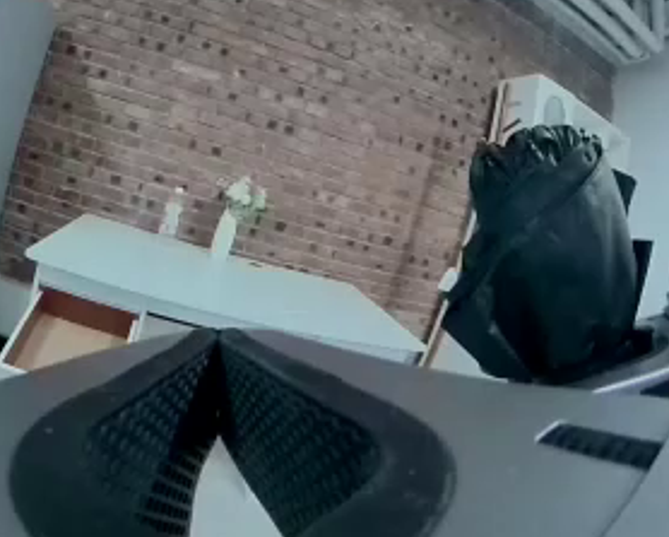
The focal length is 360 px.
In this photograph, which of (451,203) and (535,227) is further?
(451,203)

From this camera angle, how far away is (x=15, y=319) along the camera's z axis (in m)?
1.177

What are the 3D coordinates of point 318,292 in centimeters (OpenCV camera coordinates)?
(-5.8, 9.2, 145.1)

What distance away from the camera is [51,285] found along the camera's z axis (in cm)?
79.0

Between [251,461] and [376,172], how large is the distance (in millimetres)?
1664

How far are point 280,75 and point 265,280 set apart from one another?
834mm

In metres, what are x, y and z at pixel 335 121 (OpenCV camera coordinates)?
(0.028, -0.623, 1.520)

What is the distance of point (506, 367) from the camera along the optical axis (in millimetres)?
210

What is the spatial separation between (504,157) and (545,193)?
34mm

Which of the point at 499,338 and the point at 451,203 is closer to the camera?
the point at 499,338

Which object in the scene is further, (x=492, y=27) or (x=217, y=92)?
(x=492, y=27)

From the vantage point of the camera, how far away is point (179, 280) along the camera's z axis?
1.008 metres

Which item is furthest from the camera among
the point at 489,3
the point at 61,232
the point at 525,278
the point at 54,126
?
the point at 489,3

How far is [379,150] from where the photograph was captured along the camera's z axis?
1651 millimetres

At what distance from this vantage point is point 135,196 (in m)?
1.266

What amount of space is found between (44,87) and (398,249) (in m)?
1.744

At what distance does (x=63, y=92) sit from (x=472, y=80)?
1.966 meters

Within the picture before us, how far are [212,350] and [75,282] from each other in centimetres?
93.8

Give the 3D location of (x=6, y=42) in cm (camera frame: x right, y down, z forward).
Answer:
(-88.3, -58.6, 58.8)

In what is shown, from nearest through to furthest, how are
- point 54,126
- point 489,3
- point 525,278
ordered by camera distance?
point 525,278, point 54,126, point 489,3

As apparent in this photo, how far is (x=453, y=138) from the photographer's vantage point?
71.48 inches

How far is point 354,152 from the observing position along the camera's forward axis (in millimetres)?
1603

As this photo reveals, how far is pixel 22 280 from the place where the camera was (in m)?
1.174
